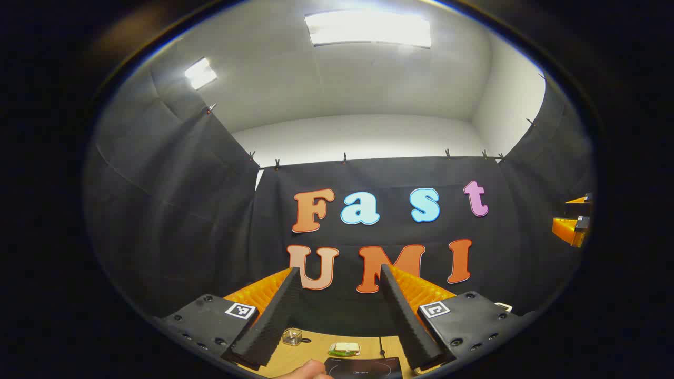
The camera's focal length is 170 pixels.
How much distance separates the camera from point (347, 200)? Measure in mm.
Roughly 915 millimetres.
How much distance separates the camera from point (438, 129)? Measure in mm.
Roughly 1830 millimetres.
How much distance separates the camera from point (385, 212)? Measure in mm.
Roughly 824 millimetres.
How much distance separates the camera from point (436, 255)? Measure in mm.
Roughly 648 millimetres.
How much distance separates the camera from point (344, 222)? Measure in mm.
Roughly 859 millimetres.
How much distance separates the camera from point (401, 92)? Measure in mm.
Roughly 1868 millimetres.
